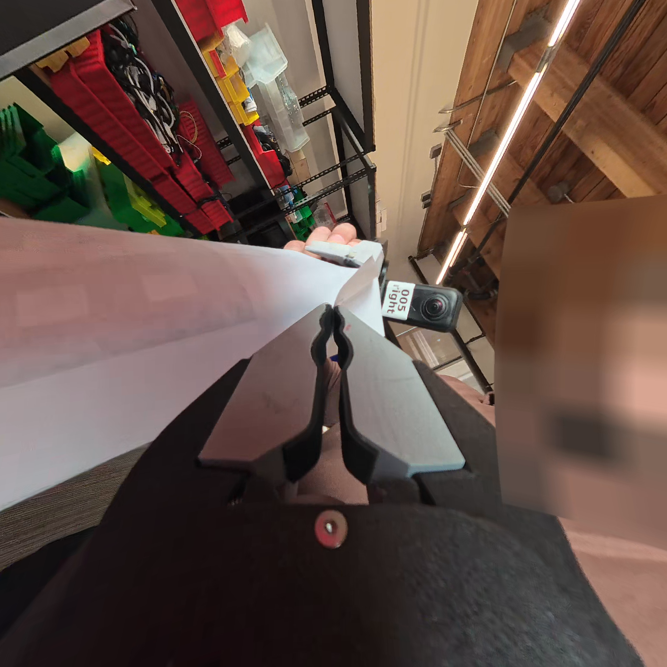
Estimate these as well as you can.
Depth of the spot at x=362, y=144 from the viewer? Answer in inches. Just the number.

66.0

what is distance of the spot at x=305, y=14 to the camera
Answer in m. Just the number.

1.548

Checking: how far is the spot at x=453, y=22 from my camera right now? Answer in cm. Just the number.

189.4

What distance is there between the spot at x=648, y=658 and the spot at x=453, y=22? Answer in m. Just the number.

2.944

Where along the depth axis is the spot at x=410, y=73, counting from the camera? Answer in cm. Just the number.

207.9

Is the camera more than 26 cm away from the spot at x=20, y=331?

No

